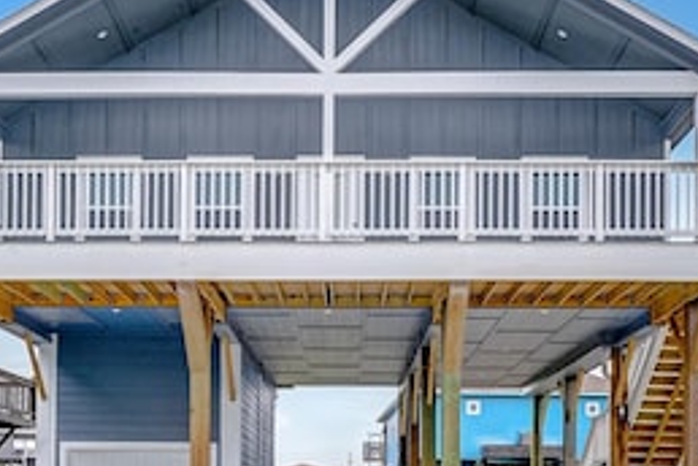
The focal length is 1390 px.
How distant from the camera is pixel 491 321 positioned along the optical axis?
63.5ft

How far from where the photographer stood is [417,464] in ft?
77.5

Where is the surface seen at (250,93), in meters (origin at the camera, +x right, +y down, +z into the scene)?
(-1.19, -1.68, 17.00)

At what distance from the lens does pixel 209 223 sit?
18.0m

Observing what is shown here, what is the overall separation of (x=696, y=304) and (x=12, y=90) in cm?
868

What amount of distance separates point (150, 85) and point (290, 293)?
3047 millimetres

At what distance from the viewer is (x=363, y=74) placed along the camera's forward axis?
16880mm

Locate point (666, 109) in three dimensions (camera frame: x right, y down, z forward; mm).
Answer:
(4297, -1660, 18878)

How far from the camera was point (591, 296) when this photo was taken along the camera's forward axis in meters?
16.7

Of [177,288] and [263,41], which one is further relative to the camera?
[263,41]

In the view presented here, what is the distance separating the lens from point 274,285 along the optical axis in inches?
644

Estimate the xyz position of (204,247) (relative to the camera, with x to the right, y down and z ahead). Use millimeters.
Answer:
(-1631, 170, 15758)

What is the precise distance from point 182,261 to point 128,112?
167 inches

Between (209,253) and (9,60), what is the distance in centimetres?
412

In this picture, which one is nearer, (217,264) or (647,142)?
(217,264)

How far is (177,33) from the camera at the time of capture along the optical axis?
19.4 meters

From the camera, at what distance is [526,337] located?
2084 centimetres

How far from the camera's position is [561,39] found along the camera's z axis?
61.3ft

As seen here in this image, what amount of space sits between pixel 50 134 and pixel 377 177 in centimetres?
491

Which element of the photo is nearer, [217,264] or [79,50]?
[217,264]

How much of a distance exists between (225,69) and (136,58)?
1.25 metres
